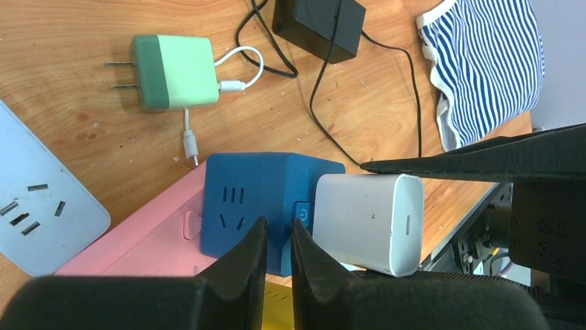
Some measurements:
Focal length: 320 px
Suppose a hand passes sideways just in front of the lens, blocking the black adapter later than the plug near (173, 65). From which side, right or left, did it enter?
left
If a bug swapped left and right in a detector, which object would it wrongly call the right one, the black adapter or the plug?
the plug
